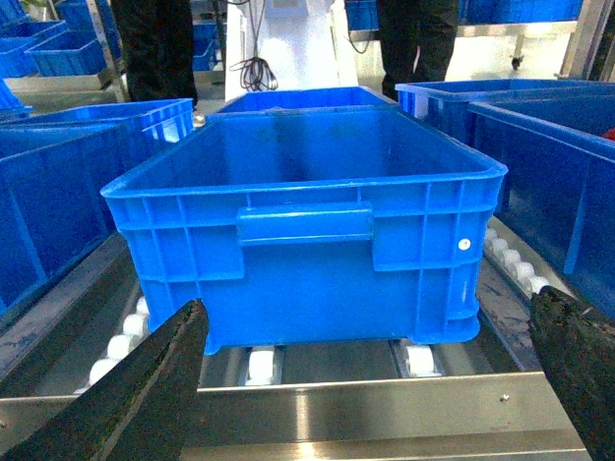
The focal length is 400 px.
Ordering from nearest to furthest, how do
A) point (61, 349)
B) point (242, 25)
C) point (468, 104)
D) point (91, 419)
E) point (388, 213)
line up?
point (91, 419), point (388, 213), point (61, 349), point (468, 104), point (242, 25)

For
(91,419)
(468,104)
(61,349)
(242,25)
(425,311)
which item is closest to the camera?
(91,419)

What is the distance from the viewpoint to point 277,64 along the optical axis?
4.578 ft

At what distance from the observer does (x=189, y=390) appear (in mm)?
88

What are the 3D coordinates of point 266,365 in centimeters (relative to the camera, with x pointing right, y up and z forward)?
(-3.8, -12.2, 35.7)

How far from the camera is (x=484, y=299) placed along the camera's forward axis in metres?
0.39

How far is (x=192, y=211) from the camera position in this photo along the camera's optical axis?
300 millimetres

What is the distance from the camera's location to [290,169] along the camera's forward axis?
2.315 feet

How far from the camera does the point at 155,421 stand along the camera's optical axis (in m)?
0.07

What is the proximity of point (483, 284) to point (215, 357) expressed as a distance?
0.29 m

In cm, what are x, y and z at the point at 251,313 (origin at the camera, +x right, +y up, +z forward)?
(-4.9, -7.1, 34.3)

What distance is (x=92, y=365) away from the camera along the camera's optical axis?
1.281 feet

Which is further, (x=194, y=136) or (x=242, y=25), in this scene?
(x=242, y=25)

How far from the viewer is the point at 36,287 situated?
19.23 inches

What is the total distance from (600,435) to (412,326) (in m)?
0.28

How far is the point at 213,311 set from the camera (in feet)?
1.12

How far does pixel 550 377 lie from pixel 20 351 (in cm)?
42.4

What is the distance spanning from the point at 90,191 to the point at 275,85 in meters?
0.96

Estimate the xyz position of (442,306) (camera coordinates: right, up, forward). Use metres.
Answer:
(0.117, -0.066, 0.342)

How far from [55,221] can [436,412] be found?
1.675 ft

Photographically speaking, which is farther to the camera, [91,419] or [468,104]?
[468,104]

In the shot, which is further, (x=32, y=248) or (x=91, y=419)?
(x=32, y=248)

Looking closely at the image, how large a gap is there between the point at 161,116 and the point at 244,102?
0.21m
